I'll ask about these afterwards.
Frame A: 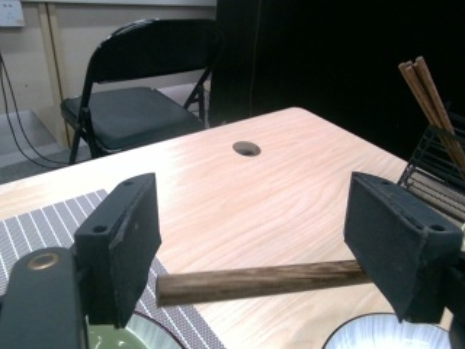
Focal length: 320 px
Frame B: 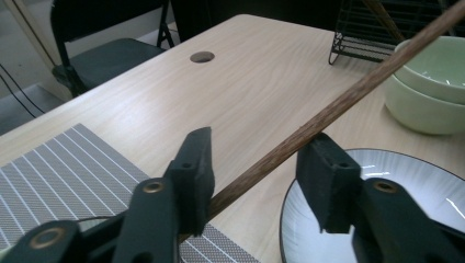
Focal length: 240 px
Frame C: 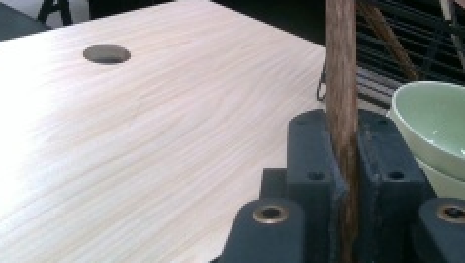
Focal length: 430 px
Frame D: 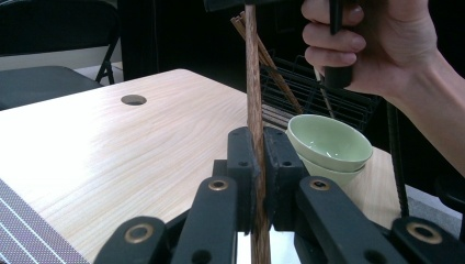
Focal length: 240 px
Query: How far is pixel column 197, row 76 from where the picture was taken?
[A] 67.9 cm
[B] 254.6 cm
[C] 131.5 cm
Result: A
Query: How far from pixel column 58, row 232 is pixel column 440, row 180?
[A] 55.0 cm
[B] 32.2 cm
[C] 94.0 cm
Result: A
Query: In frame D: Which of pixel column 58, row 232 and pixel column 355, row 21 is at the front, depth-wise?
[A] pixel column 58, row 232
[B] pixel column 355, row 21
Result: B
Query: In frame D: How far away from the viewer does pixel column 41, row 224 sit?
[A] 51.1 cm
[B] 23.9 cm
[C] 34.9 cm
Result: B
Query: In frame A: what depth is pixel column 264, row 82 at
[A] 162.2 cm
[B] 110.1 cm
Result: A
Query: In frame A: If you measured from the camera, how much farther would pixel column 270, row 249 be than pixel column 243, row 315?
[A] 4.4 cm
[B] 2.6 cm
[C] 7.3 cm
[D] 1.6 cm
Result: C
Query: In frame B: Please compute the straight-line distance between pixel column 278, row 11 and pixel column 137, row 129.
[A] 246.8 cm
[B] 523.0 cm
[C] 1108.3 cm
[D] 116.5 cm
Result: D
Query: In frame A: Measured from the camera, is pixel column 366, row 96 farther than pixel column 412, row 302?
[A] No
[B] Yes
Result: B
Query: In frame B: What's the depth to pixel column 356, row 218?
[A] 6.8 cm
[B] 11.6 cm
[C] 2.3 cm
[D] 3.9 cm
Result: A
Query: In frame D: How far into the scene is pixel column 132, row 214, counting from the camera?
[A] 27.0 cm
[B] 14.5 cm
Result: A
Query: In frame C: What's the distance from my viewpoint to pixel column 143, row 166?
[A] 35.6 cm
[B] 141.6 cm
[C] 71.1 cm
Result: A
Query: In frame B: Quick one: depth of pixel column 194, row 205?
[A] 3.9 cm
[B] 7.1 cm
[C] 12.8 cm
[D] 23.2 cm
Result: B
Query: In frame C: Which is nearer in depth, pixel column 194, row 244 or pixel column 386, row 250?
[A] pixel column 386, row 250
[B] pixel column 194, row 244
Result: A
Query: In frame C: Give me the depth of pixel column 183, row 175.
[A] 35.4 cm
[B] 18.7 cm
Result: A
